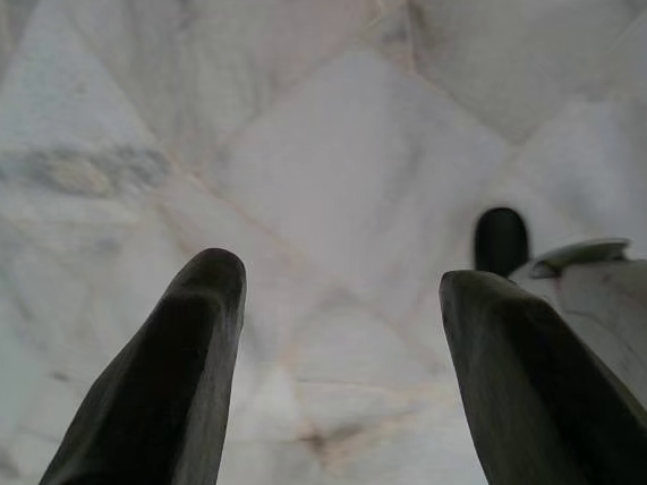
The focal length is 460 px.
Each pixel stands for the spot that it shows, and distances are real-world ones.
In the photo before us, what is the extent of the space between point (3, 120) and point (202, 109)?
383 mm

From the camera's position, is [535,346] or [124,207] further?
[124,207]

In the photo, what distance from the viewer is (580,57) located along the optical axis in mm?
573

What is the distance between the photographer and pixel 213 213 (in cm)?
67.9

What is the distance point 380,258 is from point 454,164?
0.159 meters

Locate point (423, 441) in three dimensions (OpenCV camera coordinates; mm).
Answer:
(144, 289, 663)

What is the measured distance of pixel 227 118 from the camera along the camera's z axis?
2.161ft

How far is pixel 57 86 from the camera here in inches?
28.44

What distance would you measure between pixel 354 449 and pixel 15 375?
628 mm

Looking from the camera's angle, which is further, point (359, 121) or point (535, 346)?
point (359, 121)

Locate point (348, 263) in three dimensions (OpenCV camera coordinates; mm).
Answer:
(34, 30, 651)

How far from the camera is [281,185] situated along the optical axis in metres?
0.654

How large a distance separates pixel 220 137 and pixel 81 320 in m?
0.409

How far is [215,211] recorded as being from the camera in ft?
2.225

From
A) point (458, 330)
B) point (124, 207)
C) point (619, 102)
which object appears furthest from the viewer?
point (124, 207)

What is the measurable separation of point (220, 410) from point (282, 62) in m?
0.623

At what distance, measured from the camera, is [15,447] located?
0.830 m

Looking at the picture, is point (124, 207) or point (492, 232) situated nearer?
point (492, 232)

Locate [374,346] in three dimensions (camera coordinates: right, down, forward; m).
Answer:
(0.072, 0.149, 0.659)

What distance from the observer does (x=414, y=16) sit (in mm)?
599

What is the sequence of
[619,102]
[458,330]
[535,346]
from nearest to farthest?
[535,346] < [458,330] < [619,102]

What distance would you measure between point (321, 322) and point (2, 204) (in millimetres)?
598

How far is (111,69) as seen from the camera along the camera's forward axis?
0.688 meters
